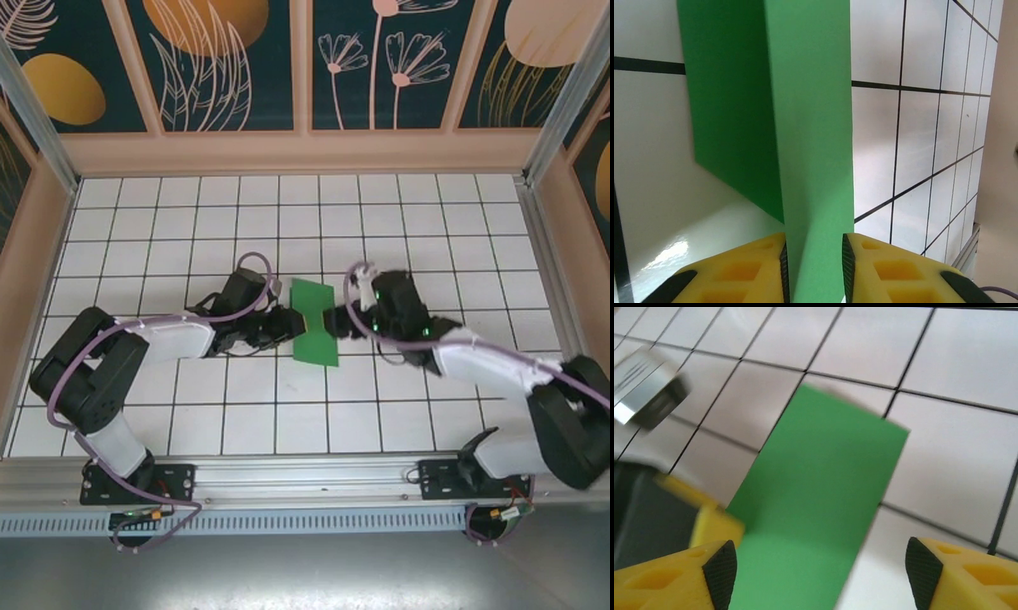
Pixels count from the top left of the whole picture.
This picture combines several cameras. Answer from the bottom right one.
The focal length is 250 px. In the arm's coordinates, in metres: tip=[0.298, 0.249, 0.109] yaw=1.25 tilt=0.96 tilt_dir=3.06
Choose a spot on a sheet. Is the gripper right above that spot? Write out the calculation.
Sheet: at (816, 490)
Where the gripper would land: (865, 566)
Gap right in the picture ~ -0.036 m
Gap up in the picture ~ 0.060 m
Picture right, in the arm's axes = (cos(yaw), sin(yaw)) = (cos(1.25), sin(1.25)) = (0.315, 0.949)
Picture up, in the arm's axes = (-sin(yaw), cos(yaw)) = (-0.949, 0.315)
Move = gap right * picture right + gap up * picture up = -0.036 * (0.315, 0.949) + 0.060 * (-0.949, 0.315) = (-0.068, -0.015) m
Target = tip + move = (0.298, 0.249) + (-0.068, -0.015) = (0.230, 0.234) m
Distance to move = sqrt((-0.068)**2 + (-0.015)**2) = 0.070 m
Lined up (within 0.02 m)? 0.070 >= 0.02, so no
